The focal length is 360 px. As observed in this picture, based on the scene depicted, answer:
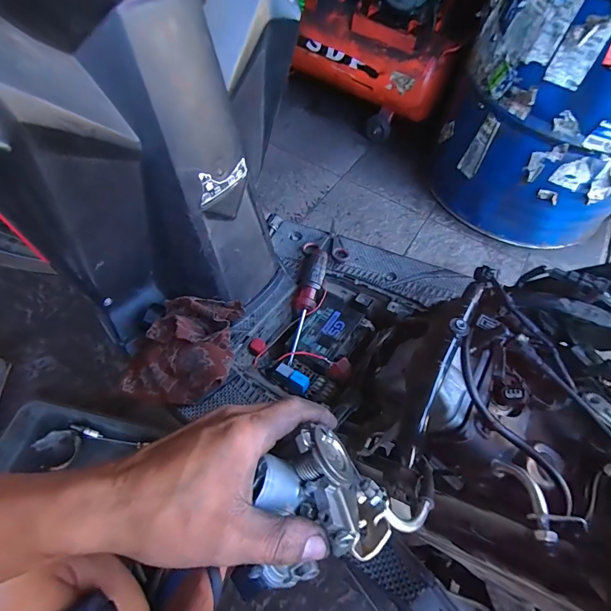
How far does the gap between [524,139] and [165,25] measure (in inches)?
32.70

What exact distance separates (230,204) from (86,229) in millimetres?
152

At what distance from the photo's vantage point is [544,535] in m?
0.215

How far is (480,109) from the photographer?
0.879 m

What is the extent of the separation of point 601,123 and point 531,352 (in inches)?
27.02

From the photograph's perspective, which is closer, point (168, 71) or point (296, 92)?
point (168, 71)

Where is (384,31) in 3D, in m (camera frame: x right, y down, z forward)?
(0.228, -0.788, 1.029)

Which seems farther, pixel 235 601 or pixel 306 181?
pixel 306 181

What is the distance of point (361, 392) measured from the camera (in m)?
0.468

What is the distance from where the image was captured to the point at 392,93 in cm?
108.8

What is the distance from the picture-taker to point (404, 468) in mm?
323

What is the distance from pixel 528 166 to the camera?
33.55 inches

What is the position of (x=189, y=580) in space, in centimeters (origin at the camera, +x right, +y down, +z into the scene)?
(-17.4, 41.2, 53.7)

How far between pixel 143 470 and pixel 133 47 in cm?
31.2

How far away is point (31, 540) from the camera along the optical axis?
18.1cm

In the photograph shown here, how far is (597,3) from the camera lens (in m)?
0.624

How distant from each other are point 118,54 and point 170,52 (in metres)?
0.044

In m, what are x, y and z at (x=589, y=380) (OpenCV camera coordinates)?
(0.301, 0.080, 0.380)

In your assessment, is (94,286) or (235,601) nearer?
(94,286)

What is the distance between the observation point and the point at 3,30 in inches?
9.60

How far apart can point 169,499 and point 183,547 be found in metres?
0.024

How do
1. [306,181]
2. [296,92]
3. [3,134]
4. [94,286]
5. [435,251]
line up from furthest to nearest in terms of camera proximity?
[296,92] → [306,181] → [435,251] → [94,286] → [3,134]

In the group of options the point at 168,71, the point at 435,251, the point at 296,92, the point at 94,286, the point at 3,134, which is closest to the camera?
the point at 3,134
